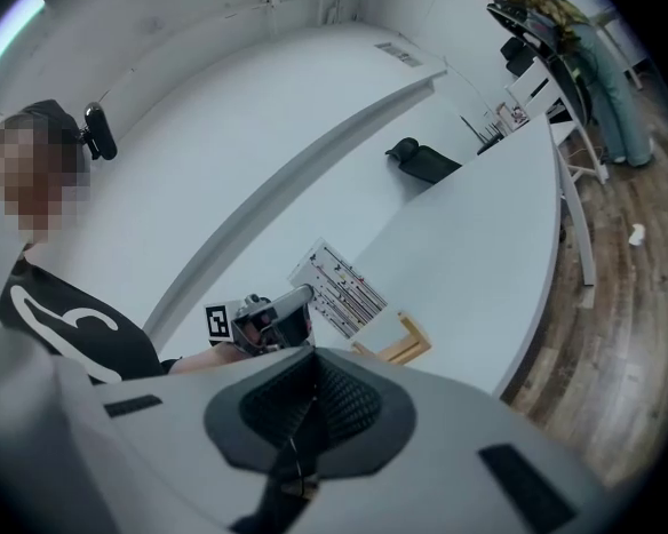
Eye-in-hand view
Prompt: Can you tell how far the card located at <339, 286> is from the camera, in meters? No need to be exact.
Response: 0.25 m

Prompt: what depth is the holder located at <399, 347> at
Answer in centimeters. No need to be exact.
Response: 22 cm

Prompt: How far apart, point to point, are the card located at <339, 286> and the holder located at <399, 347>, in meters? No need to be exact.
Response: 0.12 m

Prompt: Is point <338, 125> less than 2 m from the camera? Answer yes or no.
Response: Yes

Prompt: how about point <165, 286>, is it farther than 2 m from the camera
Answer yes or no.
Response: No

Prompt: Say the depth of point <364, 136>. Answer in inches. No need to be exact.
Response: 44 in

